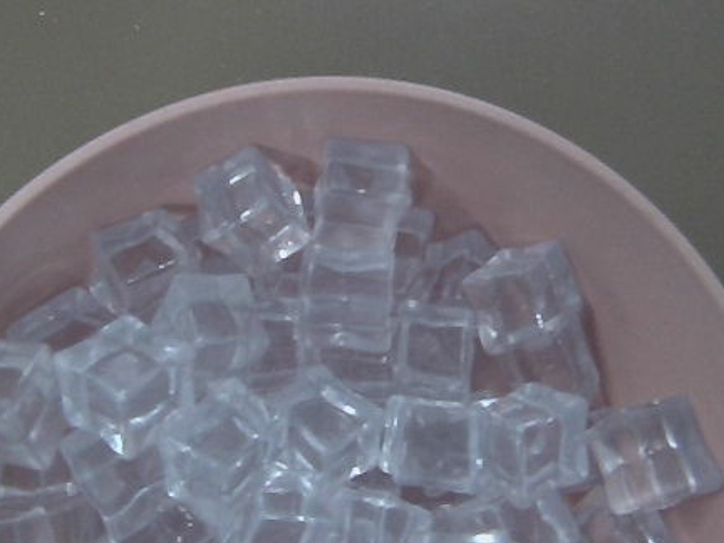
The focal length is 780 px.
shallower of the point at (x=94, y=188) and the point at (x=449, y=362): point at (x=94, y=188)
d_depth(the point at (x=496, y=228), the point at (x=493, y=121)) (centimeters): 3.6
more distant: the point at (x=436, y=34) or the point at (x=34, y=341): point at (x=436, y=34)
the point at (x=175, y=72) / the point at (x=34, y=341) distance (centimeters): 12.7
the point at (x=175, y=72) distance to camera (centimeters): 28.3
